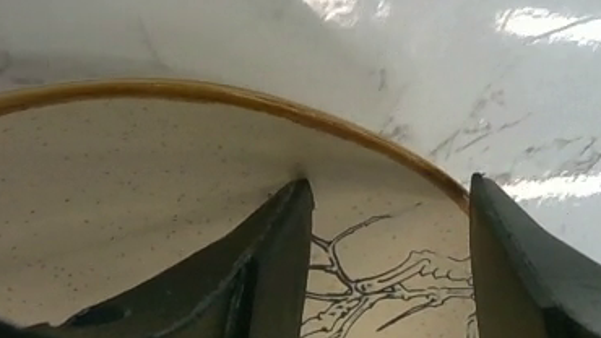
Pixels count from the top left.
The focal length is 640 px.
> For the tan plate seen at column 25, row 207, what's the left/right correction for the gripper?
left: 3.0 in
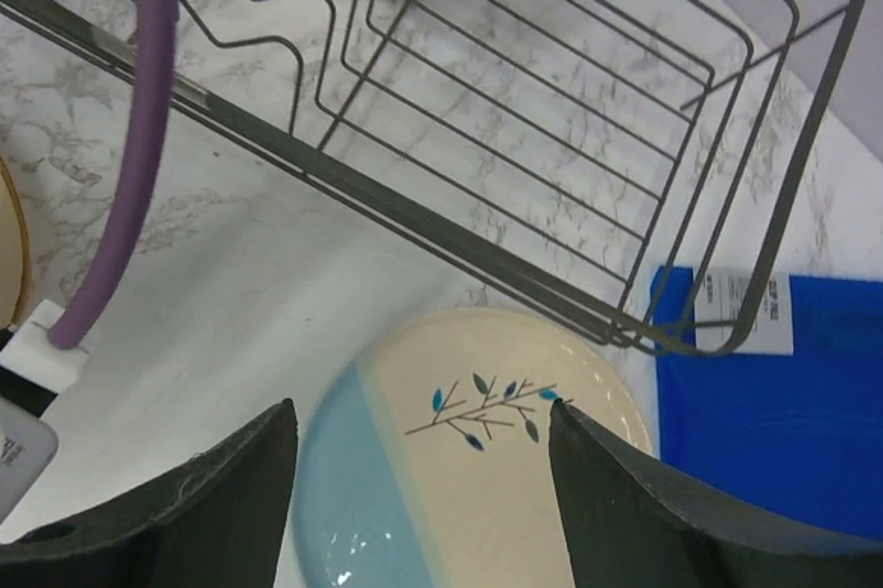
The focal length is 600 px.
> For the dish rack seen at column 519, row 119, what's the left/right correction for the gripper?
right: 2.3 in
